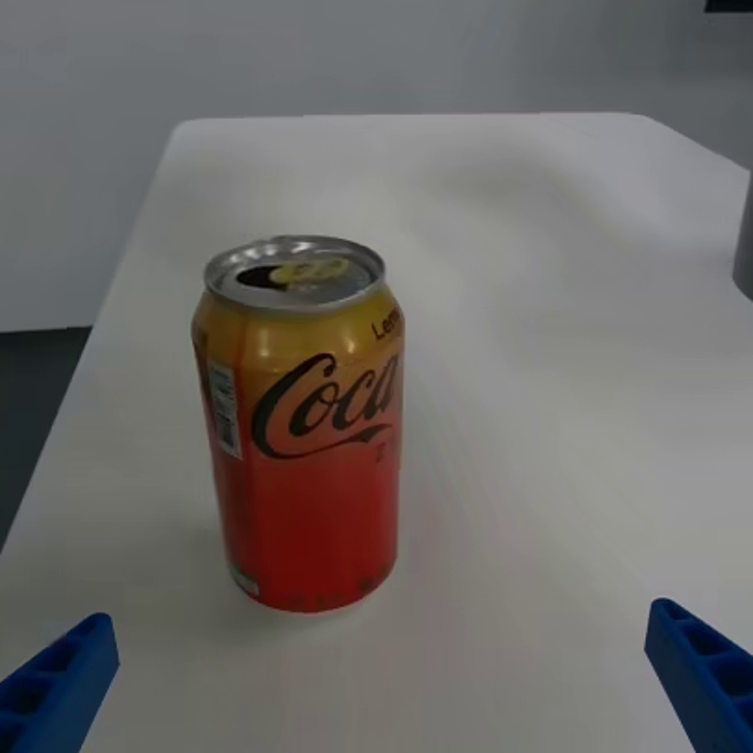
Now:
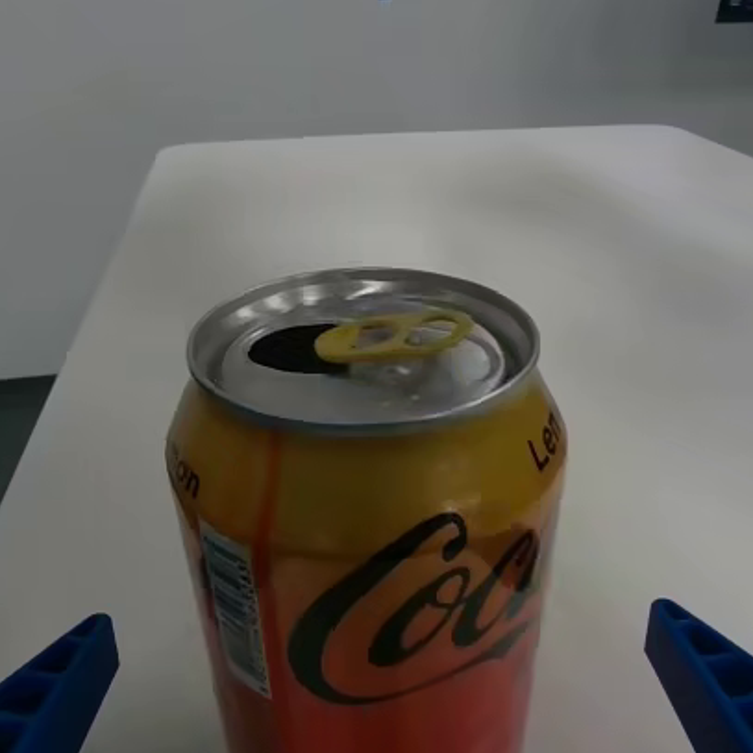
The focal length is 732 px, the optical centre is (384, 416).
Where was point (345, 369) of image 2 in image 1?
[284, 286]
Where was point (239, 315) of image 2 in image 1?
[231, 259]
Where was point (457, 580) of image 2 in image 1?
[332, 389]
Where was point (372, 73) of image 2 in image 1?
[379, 47]
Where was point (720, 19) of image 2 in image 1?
[709, 9]
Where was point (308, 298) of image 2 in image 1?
[269, 251]
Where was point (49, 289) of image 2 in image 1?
[66, 245]
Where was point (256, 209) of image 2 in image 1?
[259, 181]
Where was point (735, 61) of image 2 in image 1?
[729, 47]
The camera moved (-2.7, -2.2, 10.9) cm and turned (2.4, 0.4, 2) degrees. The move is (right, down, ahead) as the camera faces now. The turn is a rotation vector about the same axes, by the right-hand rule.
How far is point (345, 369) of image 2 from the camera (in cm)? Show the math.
In image 1: (284, 286)
Lens distortion: small
Corrected for the turn = (284, 286) rotated by (-2.4, -0.4, -2) degrees = (276, 321)
Disparity in x = 276 - 345 = -69 px
Pixels from centre = 276 - 384 = -108 px
Depth = (focal length * move right - pixels from centre * move ahead) / disparity = (732 * (-2.7) - (-108) * 10.9) / (-69) = (-1976.4 - (-1177.2)) / (-69) = -799.2 / (-69) = 11.6 cm
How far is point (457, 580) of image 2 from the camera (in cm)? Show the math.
In image 1: (332, 389)
Lens distortion: small
Corrected for the turn = (332, 389) rotated by (-2.4, -0.4, -2) degrees = (327, 422)
Disparity in y = 422 - 580 = -158 px
Pixels from centre = 422 - 416 = 6 px
Depth = (focal length * move down - pixels from centre * move ahead) / disparity = (732 * (-2.2) - 6 * 10.9) / (-158) = (-1610.4 - 65.4) / (-158) = -1675.8 / (-158) = 10.6 cm
